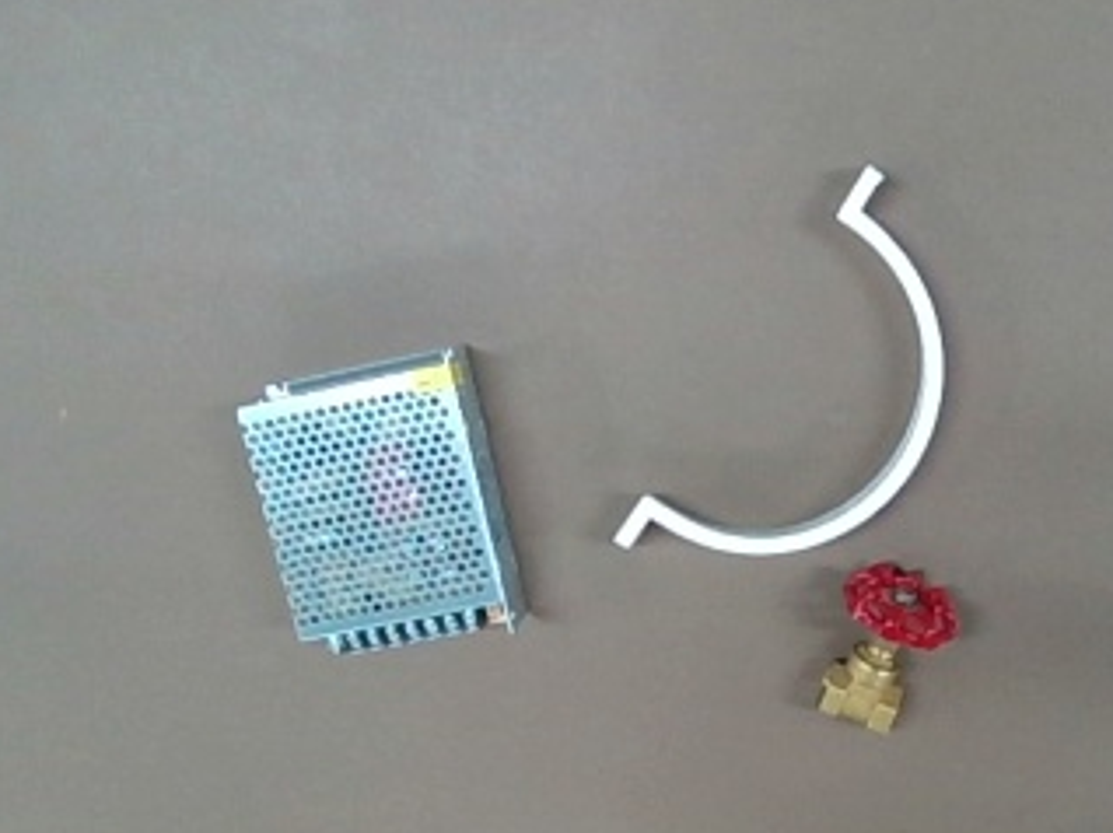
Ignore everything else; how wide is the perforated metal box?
approx. 10.4cm

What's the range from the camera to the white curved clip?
approx. 60.3cm

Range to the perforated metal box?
approx. 59.8cm

